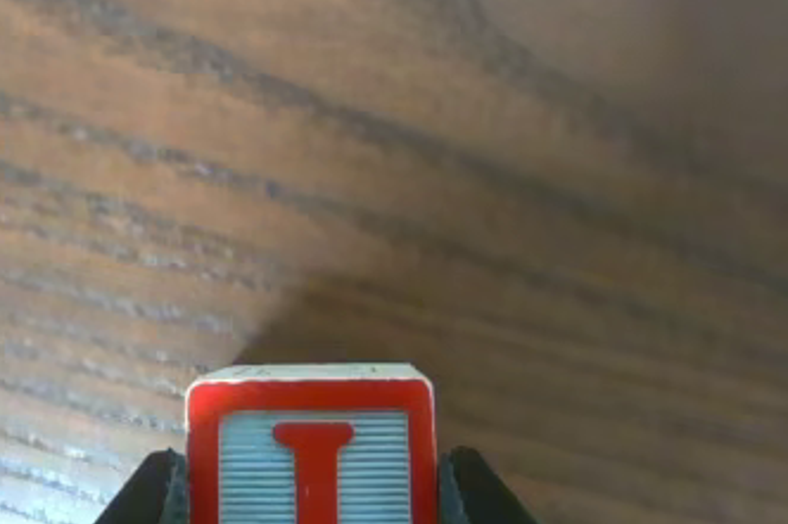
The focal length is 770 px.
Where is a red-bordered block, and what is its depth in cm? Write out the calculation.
Position in the image: (312, 435)
Opposite edges: (191, 500), (435, 500)
Apparent size = 435 - 191 = 244 px
Actual size ≈ 2.7 cm
Distance from the camera = focal length · actual size / apparent size = 770 · 2.7 / 244 = 8.5 cm
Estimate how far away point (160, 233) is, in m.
0.125
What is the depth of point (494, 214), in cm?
12.3
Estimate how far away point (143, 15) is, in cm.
12.9
